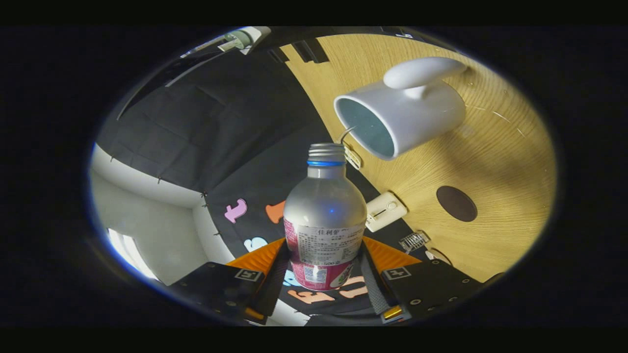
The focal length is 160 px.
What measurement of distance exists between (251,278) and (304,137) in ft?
3.35

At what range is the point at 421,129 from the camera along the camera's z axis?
0.309 ft

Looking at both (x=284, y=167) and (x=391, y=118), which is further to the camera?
(x=284, y=167)

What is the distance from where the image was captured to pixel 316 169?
10.8 cm

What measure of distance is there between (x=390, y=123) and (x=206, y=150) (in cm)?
95.5

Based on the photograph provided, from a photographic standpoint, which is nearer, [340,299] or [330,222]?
[330,222]

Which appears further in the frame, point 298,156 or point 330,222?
point 298,156

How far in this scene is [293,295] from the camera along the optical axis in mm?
824

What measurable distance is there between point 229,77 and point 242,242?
116.1 centimetres

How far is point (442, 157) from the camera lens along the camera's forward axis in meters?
0.16

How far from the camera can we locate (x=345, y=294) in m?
0.76

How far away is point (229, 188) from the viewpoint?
42.58 inches

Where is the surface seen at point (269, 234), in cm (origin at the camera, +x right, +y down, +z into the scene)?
(-31.5, 38.5, 96.4)

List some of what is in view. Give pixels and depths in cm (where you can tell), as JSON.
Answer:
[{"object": "round dark brown coaster", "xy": [457, 203]}, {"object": "wooden table", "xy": [495, 162]}, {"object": "silver bottle", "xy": [324, 215], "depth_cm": 9.7}, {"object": "white cup", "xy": [407, 110], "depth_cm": 8.5}, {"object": "small white box", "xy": [385, 211], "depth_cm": 52.3}]

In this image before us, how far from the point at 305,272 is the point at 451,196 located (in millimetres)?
248

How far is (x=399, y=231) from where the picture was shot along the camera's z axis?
76.7 centimetres

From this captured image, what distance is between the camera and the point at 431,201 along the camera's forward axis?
0.27m

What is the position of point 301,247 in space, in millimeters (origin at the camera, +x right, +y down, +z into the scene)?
(-11, 53, 106)
